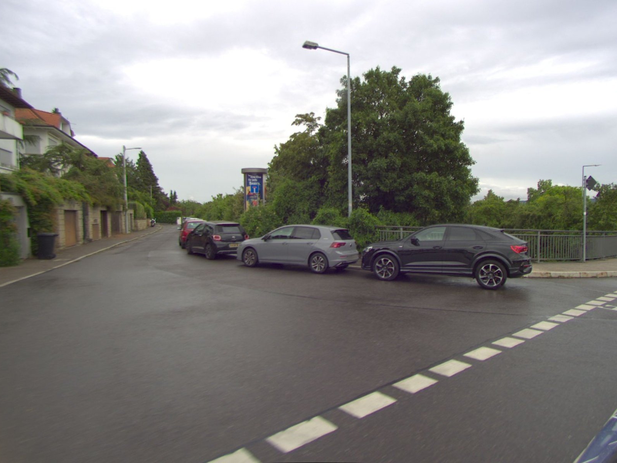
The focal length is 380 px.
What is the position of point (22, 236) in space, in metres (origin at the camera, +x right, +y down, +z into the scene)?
(-11.81, 0.18, 16.12)

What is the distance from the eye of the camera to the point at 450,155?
52.2ft

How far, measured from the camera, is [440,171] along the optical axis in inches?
754

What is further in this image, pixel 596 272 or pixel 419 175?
pixel 419 175

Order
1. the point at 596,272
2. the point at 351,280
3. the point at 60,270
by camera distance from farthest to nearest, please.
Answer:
the point at 60,270 → the point at 596,272 → the point at 351,280

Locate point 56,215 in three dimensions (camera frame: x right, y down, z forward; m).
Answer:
(-11.51, -0.70, 17.80)

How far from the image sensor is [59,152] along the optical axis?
29794 millimetres

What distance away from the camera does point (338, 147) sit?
54.9 ft

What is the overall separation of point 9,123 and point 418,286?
3042 cm

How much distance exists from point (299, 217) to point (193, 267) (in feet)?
23.0

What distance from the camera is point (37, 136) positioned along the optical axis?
129 ft

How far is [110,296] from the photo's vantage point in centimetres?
798

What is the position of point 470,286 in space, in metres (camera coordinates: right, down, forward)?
(4.09, 1.32, 9.55)

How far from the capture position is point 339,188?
17.7 metres

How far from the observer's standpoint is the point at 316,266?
1167cm

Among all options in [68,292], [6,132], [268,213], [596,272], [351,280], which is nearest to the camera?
[68,292]

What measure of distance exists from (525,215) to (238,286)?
142 feet

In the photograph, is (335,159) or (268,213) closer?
(335,159)

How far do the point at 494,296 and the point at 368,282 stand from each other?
2977 mm

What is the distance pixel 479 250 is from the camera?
9361 mm

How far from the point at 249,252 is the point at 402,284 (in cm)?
551

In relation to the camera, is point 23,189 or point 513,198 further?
point 513,198

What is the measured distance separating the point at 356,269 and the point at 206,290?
574 cm
